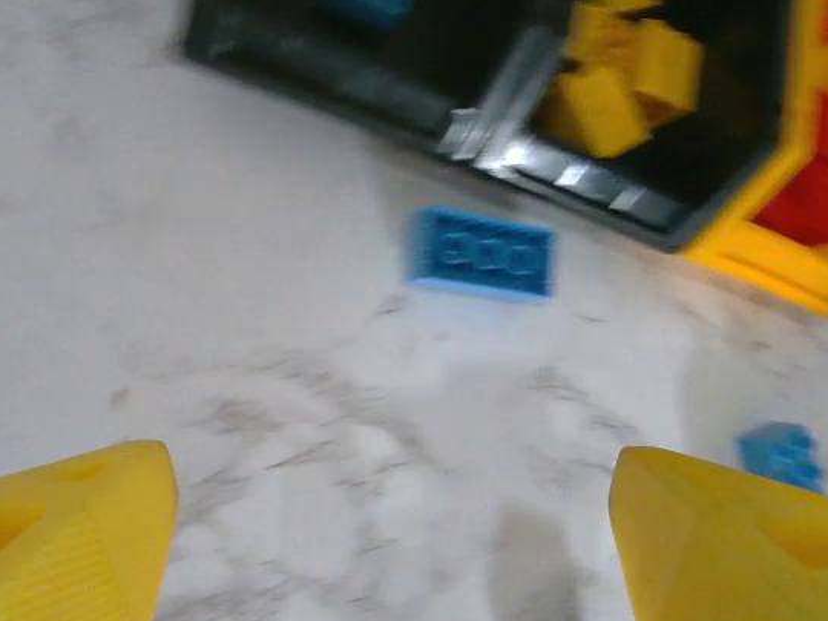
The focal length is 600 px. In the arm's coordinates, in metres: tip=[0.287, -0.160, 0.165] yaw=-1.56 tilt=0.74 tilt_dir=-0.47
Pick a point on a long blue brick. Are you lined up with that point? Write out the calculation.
Long blue brick: pixel (482, 253)
Where the gripper would land if it went straight down: (242, 408)
Offset right in the image ≈ 0.098 m
Offset up in the image ≈ 0.066 m
Image right, in the arm's axes = (cos(yaw), sin(yaw)) = (cos(-1.56), sin(-1.56)) = (0.011, -1.000)
Image up, in the arm's axes = (-sin(yaw), cos(yaw)) = (1.000, 0.011)
Move = offset right × image right + offset up × image up = 0.098 × (0.011, -1.000) + 0.066 × (1.000, 0.011) = (0.067, -0.097) m
Goal = tip + move = (0.287, -0.160) + (0.067, -0.097) = (0.354, -0.257) m
Length of the move = √(0.067² + (-0.097)²) = 0.118 m
Lined up (within 0.02 m)? 0.118 ≥ 0.02, so no
